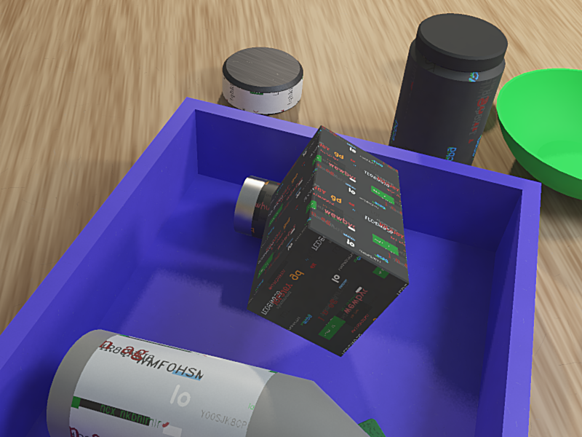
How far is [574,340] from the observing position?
0.49 meters

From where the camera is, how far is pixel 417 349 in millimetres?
473

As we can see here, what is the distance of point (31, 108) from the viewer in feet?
2.15

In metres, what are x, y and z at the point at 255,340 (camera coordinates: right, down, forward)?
(-0.026, 0.089, 0.470)

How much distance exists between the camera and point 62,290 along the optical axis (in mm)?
405

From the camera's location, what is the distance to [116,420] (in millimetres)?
339

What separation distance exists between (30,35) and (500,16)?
59.8cm

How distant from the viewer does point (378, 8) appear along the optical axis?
85.9 centimetres

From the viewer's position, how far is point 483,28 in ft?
1.81

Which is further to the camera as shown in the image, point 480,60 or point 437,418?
point 480,60

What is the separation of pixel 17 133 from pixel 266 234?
12.84 inches

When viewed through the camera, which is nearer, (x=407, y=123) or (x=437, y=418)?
(x=437, y=418)

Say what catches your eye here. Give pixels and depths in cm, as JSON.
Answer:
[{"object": "box", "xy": [332, 245], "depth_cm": 34.8}, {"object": "can", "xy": [262, 81], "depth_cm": 65.3}, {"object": "jar", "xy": [449, 87], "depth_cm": 53.3}]

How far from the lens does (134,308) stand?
1.584 feet

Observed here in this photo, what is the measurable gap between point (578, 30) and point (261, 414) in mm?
746

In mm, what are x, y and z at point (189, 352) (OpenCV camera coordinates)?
(-57, 76, 366)

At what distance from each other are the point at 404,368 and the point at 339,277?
137 millimetres

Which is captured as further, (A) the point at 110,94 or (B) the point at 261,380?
(A) the point at 110,94
